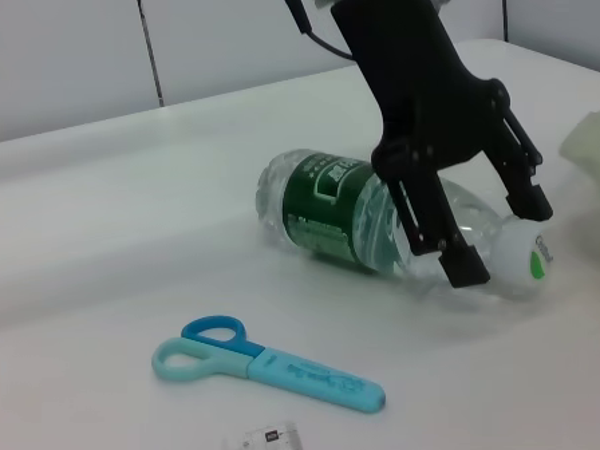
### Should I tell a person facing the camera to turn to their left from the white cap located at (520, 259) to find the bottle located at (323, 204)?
no

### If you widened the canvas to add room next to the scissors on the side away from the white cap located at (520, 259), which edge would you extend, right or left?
left

